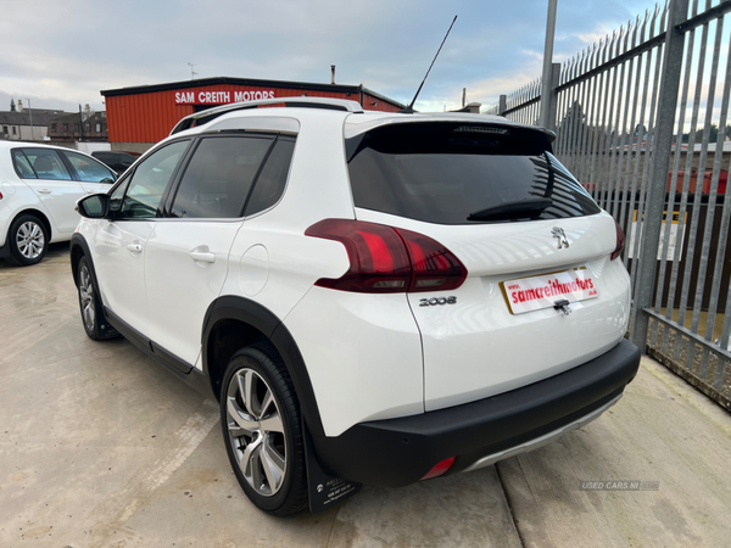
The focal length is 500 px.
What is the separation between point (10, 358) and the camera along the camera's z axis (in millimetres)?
3936

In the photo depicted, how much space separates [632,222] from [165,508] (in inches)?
154

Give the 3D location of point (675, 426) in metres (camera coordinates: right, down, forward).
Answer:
(1.84, 0.91, 2.96)

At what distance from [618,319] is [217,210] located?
6.31 feet

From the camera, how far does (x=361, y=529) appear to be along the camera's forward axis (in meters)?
2.13

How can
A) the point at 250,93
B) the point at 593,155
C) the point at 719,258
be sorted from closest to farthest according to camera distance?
the point at 719,258
the point at 593,155
the point at 250,93

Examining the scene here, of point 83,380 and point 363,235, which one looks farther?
point 83,380

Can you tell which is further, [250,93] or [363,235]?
[250,93]

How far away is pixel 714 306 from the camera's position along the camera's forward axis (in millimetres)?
3217

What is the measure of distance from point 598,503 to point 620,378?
2.09 feet

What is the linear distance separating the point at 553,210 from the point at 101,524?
2352 mm

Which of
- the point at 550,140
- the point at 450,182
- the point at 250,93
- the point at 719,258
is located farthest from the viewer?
the point at 250,93

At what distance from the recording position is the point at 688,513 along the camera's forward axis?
2244 mm

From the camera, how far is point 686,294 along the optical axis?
3.46 meters

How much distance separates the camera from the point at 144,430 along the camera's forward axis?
9.55ft

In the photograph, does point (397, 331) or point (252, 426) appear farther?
point (252, 426)

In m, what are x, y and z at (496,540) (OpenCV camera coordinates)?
(0.54, 1.10, 2.07)

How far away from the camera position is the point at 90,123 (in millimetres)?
70000

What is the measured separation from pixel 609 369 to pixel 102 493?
2.35 meters

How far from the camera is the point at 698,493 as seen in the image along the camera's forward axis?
238 centimetres

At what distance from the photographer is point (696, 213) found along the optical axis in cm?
333

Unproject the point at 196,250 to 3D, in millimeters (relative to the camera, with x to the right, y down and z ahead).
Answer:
(-815, -115, 2418)

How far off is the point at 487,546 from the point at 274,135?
77.3 inches
